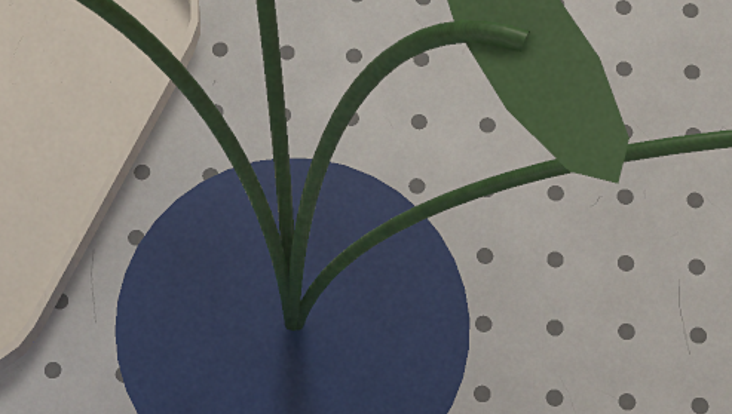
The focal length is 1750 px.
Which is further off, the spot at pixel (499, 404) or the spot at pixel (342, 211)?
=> spot at pixel (499, 404)
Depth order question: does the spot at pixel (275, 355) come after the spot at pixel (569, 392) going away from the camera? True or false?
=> false
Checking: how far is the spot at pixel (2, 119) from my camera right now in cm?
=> 66.6
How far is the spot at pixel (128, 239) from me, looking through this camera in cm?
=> 65.5
